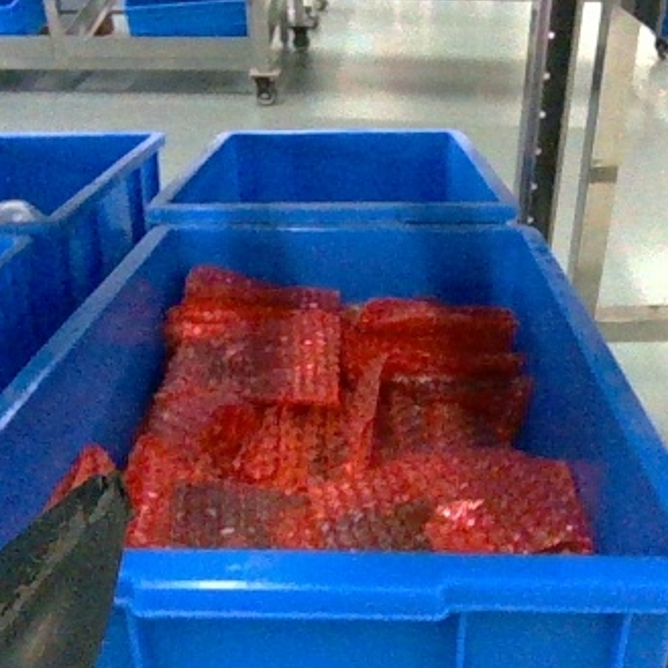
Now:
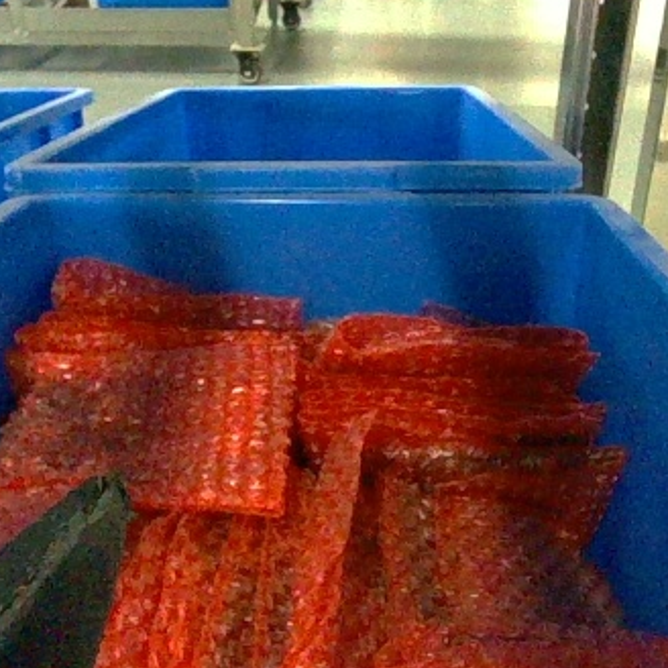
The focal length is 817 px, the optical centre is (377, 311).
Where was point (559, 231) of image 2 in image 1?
[503, 248]
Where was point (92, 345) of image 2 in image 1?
[215, 318]
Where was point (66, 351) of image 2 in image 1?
[199, 322]
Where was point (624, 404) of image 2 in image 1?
[532, 351]
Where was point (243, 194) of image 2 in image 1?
[301, 224]
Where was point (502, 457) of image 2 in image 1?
[461, 381]
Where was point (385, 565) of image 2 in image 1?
[394, 434]
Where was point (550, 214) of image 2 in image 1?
[497, 239]
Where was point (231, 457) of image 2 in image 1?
[307, 377]
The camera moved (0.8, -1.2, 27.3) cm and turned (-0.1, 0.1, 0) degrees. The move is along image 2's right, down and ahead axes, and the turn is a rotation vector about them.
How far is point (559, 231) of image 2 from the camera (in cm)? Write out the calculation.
In image 1: (503, 248)
Lens distortion: small
With the camera's turn undone = (503, 248) rotated by (0.1, -0.1, 0) degrees = (502, 247)
Parallax in x = 502 - 559 = -57 px
Pixels from centre = 502 - 377 = 125 px
Depth = (focal length * move right - pixels from centre * move ahead) / parallax = (817 * 0.8 - 125 * 27.3) / (-57) = (653.6 - 3412.5) / (-57) = -2758.9 / (-57) = 48.4 cm
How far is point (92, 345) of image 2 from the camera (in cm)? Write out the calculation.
In image 1: (215, 318)
Lens distortion: small
With the camera's turn undone = (215, 318) rotated by (0.1, -0.1, 0) degrees = (214, 317)
Parallax in x = 214 - 92 = 122 px
Pixels from centre = 214 - 377 = -163 px
Depth = (focal length * move right - pixels from centre * move ahead) / parallax = (817 * 0.8 - (-163) * 27.3) / 122 = (653.6 - (-4449.9)) / 122 = 5103.5 / 122 = 41.8 cm
